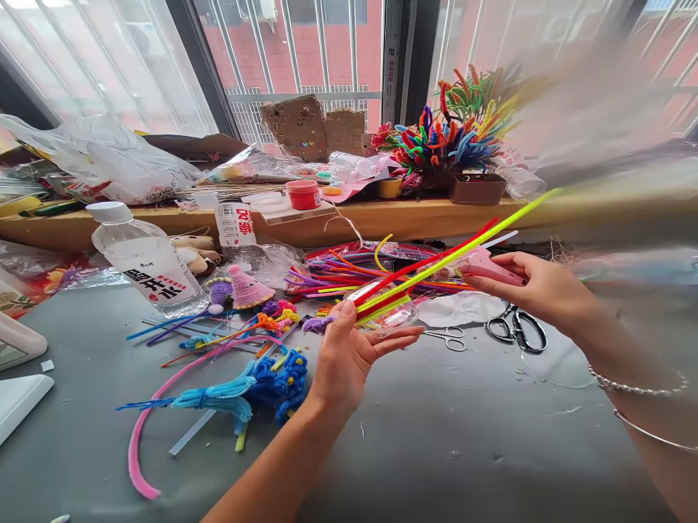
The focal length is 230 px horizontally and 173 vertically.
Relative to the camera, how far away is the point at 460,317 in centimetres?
34.5

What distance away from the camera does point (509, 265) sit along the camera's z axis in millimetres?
230

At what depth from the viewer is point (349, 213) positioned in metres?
0.487

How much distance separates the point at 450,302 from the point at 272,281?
11.91 inches

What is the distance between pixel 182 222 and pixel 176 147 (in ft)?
1.581

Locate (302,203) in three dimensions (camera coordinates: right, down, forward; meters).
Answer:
(-0.085, -0.146, 0.433)

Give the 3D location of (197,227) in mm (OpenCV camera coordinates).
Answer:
(-328, -98, 520)

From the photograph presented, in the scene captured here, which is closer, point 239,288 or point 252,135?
point 239,288

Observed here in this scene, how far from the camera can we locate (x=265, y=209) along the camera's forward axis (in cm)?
44.6

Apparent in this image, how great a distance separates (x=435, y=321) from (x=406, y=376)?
111 millimetres

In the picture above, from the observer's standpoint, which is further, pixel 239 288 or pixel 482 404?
pixel 239 288

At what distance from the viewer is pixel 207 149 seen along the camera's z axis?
0.751 metres

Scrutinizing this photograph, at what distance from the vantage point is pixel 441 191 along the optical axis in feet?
1.967

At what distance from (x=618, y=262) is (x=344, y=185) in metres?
0.637

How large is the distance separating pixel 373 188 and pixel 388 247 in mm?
199

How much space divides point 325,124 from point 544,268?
1.041 meters

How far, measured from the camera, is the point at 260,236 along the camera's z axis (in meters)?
0.508

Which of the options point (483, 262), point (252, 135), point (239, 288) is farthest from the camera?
point (252, 135)

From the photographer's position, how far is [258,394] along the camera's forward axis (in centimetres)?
23.9

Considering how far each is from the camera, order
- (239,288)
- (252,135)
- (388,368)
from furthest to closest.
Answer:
(252,135) > (239,288) > (388,368)

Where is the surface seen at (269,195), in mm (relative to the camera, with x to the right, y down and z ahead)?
(-164, -185, 488)

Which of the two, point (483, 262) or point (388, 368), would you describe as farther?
point (388, 368)

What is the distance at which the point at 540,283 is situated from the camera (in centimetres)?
18.6
